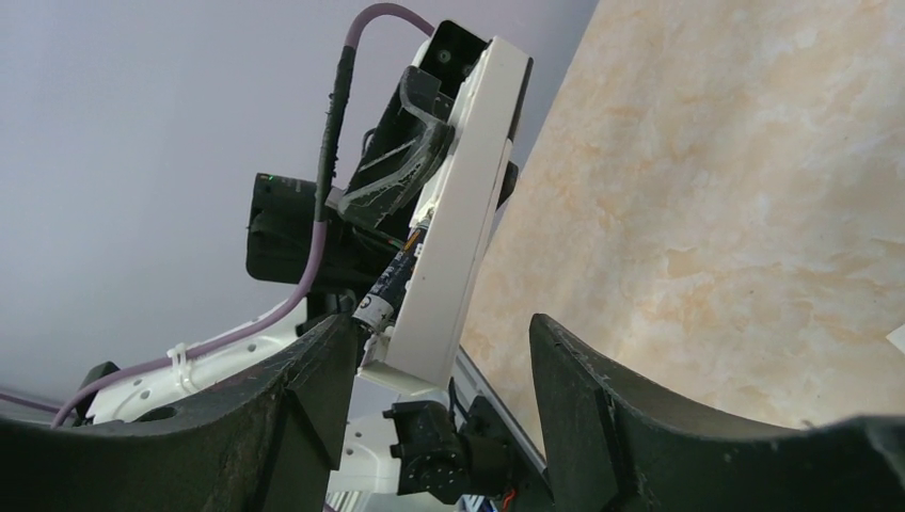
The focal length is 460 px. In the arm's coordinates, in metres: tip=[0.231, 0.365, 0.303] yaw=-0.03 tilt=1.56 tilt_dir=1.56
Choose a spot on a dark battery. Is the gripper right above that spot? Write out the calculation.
Dark battery: pixel (386, 288)
Where the gripper would land: (440, 322)
Offset right in the image ~ -0.005 m
Offset up in the image ~ 0.010 m
Image right, in the arm's axes = (cos(yaw), sin(yaw)) = (cos(-0.03), sin(-0.03)) = (1.000, -0.030)
Image up, in the arm's axes = (-sin(yaw), cos(yaw)) = (0.030, 1.000)
Move = offset right * image right + offset up * image up = -0.005 * (1.000, -0.030) + 0.010 * (0.030, 1.000) = (-0.005, 0.010) m
New position = tip + move = (0.231, 0.365) + (-0.005, 0.010) = (0.226, 0.375) m
Distance to move = sqrt((-0.005)**2 + 0.010**2) = 0.011 m
Lined up (within 0.02 m)? 0.011 < 0.02, so yes
